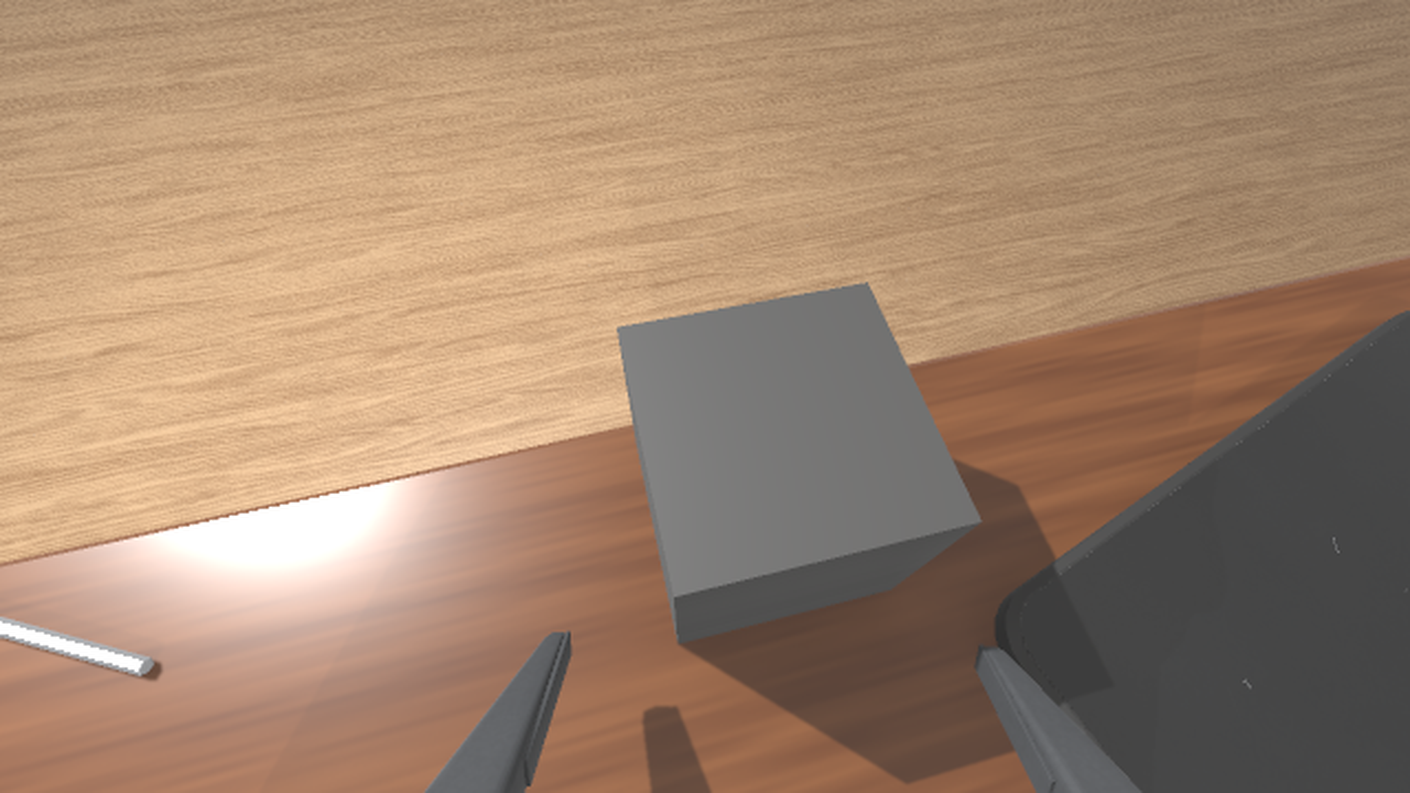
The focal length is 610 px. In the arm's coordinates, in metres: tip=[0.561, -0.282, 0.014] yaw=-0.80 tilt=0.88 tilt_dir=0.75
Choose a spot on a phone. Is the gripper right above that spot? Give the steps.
Phone: pixel (1250, 600)
Spot straight below the gripper: (759, 662)
Error right in the image ≈ 0.095 m
Error up in the image ≈ 0.014 m
Image right, in the arm's axes = (cos(yaw), sin(yaw)) = (cos(-0.80), sin(-0.80)) = (0.697, -0.717)
Image up, in the arm's axes = (-sin(yaw), cos(yaw)) = (0.717, 0.697)
Move = error right × image right + error up × image up = 0.095 × (0.697, -0.717) + 0.014 × (0.717, 0.697) = (0.076, -0.058) m
New position = tip + move = (0.561, -0.282) + (0.076, -0.058) = (0.637, -0.340) m
Length of the move = √(0.076² + (-0.058)²) = 0.096 m
Lined up (within 0.02 m)? 0.096 ≥ 0.02, so no
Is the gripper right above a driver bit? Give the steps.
Driver bit: pixel (76, 646)
Spot straight below the gripper: (759, 662)
Error right in the image ≈ -0.128 m
Error up in the image ≈ -0.003 m
Image right, in the arm's axes = (cos(yaw), sin(yaw)) = (cos(-0.80), sin(-0.80)) = (0.697, -0.717)
Image up, in the arm's axes = (-sin(yaw), cos(yaw)) = (0.717, 0.697)
Move = error right × image right + error up × image up = -0.128 × (0.697, -0.717) + (-0.003) × (0.717, 0.697) = (-0.091, 0.090) m
New position = tip + move = (0.561, -0.282) + (-0.091, 0.090) = (0.470, -0.192) m
Length of the move = √((-0.091)² + 0.090²) = 0.128 m
Lined up (within 0.02 m)? 0.128 ≥ 0.02, so no
